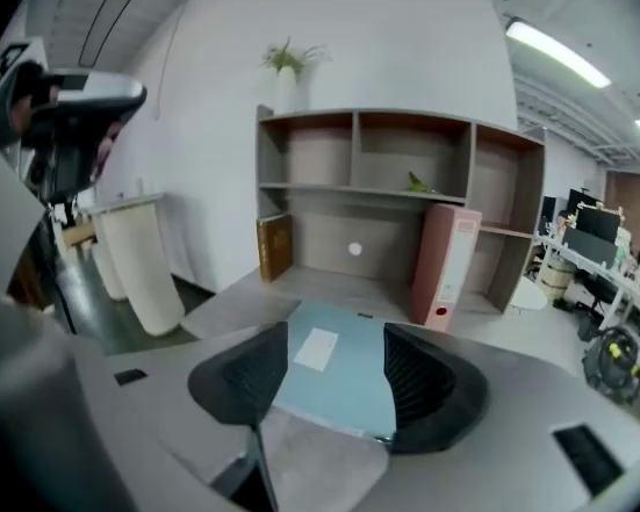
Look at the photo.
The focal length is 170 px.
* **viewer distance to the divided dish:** No divided dish in this image.
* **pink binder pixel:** (x=443, y=266)
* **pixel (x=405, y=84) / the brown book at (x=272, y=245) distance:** 704 millimetres.
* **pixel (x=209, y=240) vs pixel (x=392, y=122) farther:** Pixel (x=209, y=240).
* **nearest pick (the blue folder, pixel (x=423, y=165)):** The blue folder.
